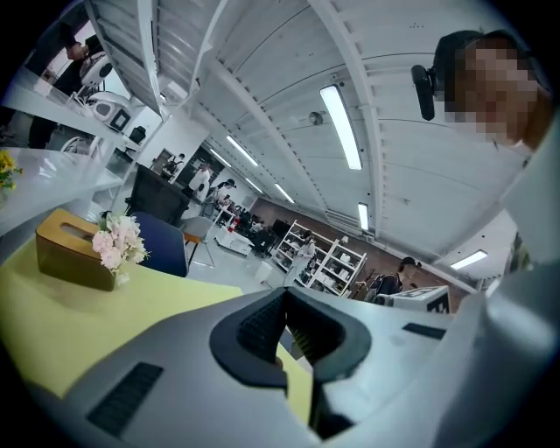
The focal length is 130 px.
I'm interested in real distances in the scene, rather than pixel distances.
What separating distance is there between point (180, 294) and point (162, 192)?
77.6 cm

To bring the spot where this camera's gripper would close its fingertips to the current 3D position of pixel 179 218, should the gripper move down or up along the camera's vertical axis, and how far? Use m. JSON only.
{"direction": "up", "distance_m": 0.096}

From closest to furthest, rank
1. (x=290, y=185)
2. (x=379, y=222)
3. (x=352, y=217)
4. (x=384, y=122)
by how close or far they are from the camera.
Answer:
1. (x=384, y=122)
2. (x=379, y=222)
3. (x=352, y=217)
4. (x=290, y=185)

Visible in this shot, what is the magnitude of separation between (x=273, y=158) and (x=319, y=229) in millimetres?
2832

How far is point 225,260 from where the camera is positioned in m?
2.684

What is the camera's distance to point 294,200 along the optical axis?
4.812 meters

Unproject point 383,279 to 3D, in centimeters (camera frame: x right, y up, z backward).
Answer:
(118.3, -65.5, -126.7)

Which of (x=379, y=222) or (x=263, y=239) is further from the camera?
(x=263, y=239)

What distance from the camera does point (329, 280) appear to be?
3.762 metres

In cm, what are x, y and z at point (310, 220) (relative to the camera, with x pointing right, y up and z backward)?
(100.9, 10.4, -478.8)

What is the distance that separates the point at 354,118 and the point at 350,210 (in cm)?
284.0

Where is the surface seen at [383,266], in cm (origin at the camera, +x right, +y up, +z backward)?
(309.9, -131.3, -339.4)

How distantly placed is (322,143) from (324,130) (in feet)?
0.944

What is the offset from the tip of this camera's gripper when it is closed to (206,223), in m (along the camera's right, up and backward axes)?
(-0.935, 0.056, -1.385)

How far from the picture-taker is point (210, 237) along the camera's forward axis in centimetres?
329.0

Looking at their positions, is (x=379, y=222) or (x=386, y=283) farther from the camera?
(x=379, y=222)

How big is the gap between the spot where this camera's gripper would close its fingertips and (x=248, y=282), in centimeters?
269.2

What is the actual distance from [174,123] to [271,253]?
577.0cm

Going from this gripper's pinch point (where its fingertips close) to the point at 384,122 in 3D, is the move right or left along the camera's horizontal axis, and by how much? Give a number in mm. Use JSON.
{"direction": "right", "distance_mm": 1262}

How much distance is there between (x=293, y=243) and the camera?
4382 mm

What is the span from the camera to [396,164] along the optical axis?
1556 mm

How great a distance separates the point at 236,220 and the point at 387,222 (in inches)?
159.33

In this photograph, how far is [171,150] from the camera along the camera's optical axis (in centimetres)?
348.2

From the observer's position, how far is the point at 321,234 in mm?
4502

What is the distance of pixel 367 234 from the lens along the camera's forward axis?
12.936 feet

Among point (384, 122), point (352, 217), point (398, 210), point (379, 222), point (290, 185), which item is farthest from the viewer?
point (290, 185)

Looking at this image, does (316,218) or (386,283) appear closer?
(386,283)
